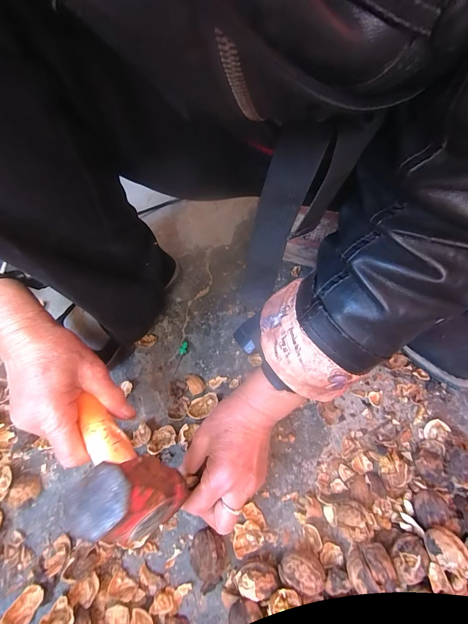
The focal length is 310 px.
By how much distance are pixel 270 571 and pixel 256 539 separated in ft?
0.087

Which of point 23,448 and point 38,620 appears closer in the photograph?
point 38,620

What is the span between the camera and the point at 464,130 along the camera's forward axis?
0.420 ft

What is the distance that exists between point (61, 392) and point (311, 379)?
0.600 feet

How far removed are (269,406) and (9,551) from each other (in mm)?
266

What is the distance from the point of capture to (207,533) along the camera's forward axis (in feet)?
0.857

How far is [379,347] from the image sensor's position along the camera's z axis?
210mm

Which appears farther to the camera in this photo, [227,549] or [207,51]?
[227,549]

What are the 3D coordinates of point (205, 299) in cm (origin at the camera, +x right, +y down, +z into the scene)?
(-3.9, -1.6, 41.6)

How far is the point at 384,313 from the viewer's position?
192mm

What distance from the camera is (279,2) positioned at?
0.259 feet

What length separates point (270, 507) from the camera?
0.942 feet

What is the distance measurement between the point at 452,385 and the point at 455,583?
17.2 cm

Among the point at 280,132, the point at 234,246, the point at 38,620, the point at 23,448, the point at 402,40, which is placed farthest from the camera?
the point at 234,246

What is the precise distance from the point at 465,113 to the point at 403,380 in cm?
29.0

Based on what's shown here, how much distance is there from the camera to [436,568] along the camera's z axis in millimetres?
233

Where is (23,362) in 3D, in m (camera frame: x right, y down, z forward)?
(-0.158, 0.038, 0.230)

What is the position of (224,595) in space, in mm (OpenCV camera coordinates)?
(-7, 230, 249)

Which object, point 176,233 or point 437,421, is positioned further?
point 176,233

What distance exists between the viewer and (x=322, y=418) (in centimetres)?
32.6

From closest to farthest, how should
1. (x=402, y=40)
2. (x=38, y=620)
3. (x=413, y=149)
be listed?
(x=402, y=40)
(x=413, y=149)
(x=38, y=620)

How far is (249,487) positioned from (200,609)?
0.360 ft

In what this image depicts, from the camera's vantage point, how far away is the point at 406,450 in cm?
30.5
